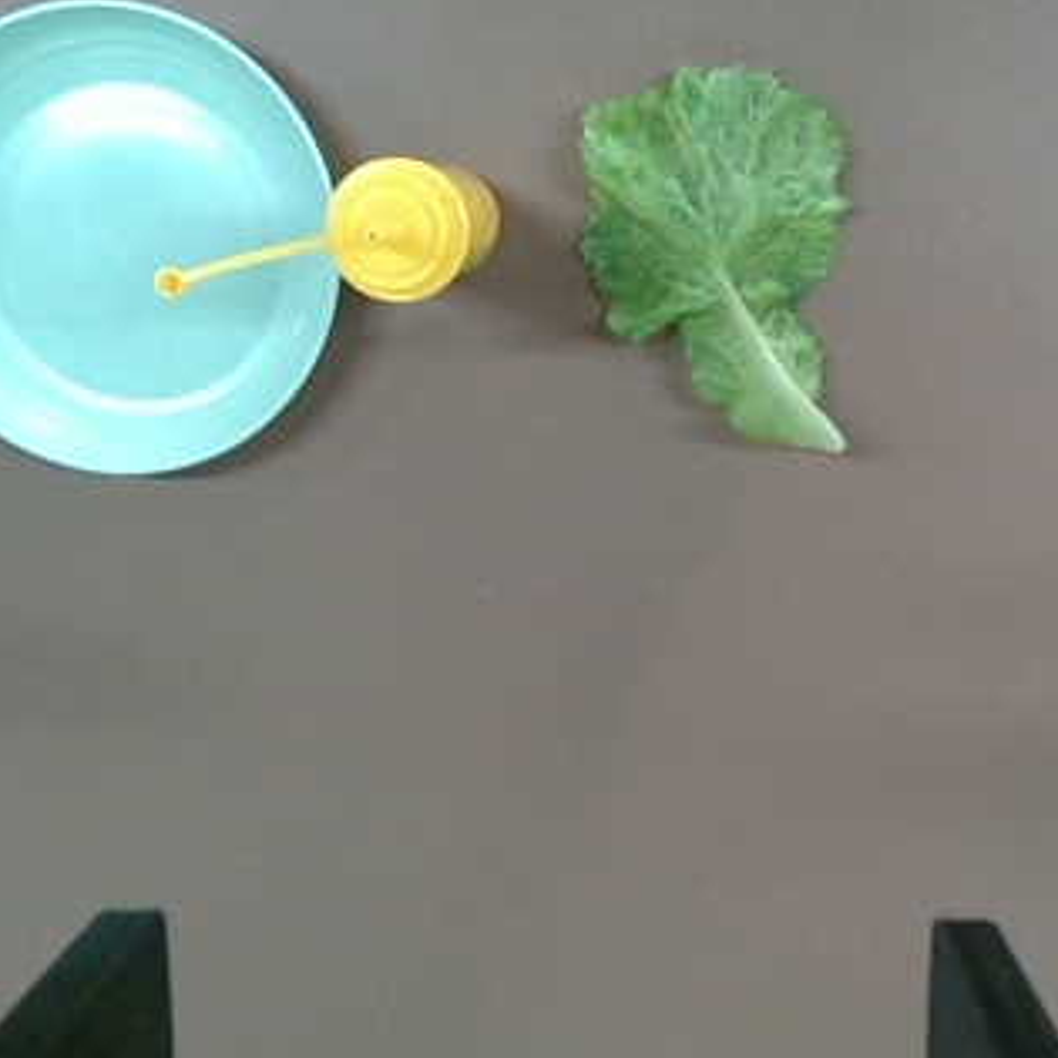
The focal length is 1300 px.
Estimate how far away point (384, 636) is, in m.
0.605
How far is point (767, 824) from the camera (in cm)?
61.7
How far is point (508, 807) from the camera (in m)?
0.619
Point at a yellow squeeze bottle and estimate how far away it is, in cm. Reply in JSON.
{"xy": [408, 223], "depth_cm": 42.0}
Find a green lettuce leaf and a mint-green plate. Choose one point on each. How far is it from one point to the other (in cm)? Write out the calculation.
Green lettuce leaf: pixel (713, 236), depth ≈ 54.5 cm
Mint-green plate: pixel (102, 236), depth ≈ 56.7 cm
Difference across the image ≈ 26.6 cm
Depth difference = 56.7 - 54.5 = 2.2 cm
Total distance = √(difference across the image² + depth difference²) = √(26.6² + 2.2²) = 26.7 cm
